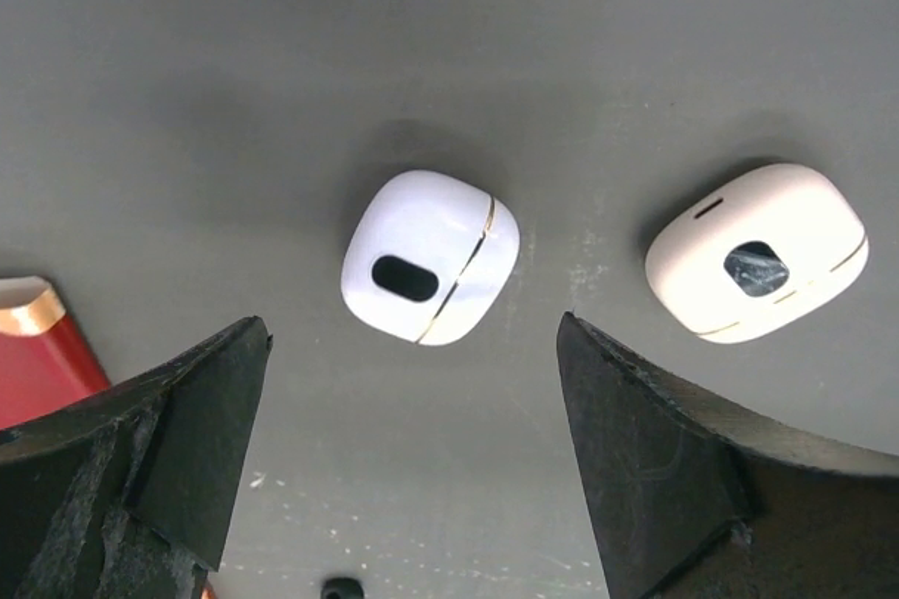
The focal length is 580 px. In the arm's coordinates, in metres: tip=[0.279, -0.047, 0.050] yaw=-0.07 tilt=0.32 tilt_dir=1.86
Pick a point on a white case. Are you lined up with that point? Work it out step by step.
White case: pixel (431, 257)
Going straight down, the gripper lands at: (419, 291)
Gap right in the picture ≈ 0.003 m
Gap up in the picture ≈ 0.011 m
Picture right, in the arm's axes = (cos(yaw), sin(yaw)) = (cos(-0.07), sin(-0.07)) = (0.998, -0.070)
Picture up, in the arm's axes = (-sin(yaw), cos(yaw)) = (0.070, 0.998)
Move = gap right × picture right + gap up × picture up = 0.003 × (0.998, -0.070) + 0.011 × (0.070, 0.998) = (0.004, 0.011) m
Goal = tip + move = (0.279, -0.047) + (0.004, 0.011) = (0.283, -0.036) m
Length of the move = √(0.004² + 0.011²) = 0.012 m
Lined up (within 0.02 m)? 0.012 < 0.02, so yes
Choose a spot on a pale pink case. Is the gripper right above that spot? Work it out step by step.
Pale pink case: pixel (758, 250)
Going straight down, the gripper lands at: (419, 291)
Gap right in the picture ≈ 0.087 m
Gap up in the picture ≈ 0.018 m
Picture right, in the arm's axes = (cos(yaw), sin(yaw)) = (cos(-0.07), sin(-0.07)) = (0.998, -0.070)
Picture up, in the arm's axes = (-sin(yaw), cos(yaw)) = (0.070, 0.998)
Move = gap right × picture right + gap up × picture up = 0.087 × (0.998, -0.070) + 0.018 × (0.070, 0.998) = (0.088, 0.012) m
Goal = tip + move = (0.279, -0.047) + (0.088, 0.012) = (0.367, -0.035) m
Length of the move = √(0.088² + 0.012²) = 0.089 m
Lined up (within 0.02 m)? 0.089 ≥ 0.02, so no
